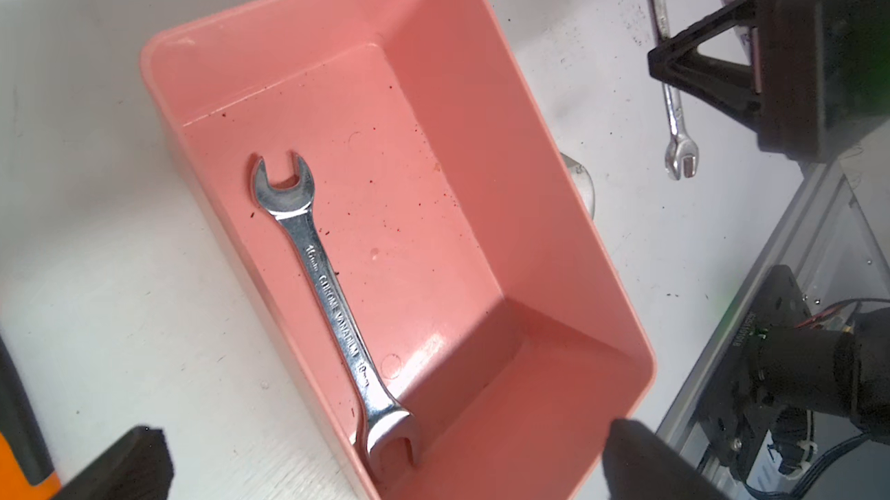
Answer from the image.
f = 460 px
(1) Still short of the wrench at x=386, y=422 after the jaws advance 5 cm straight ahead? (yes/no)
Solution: Yes
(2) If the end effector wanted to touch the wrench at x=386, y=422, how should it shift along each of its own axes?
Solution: 0.2 cm to the left, 13.3 cm down and 10.7 cm forward
